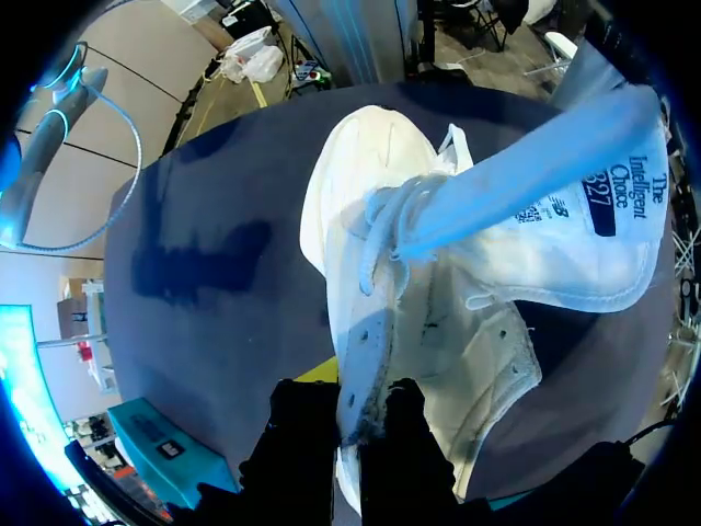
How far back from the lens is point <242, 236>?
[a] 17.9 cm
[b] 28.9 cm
b
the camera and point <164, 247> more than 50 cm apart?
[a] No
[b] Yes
a
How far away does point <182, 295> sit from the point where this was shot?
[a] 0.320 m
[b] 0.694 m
a
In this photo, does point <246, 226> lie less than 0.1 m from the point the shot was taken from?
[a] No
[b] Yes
a
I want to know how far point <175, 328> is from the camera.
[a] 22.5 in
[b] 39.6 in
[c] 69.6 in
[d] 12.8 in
d
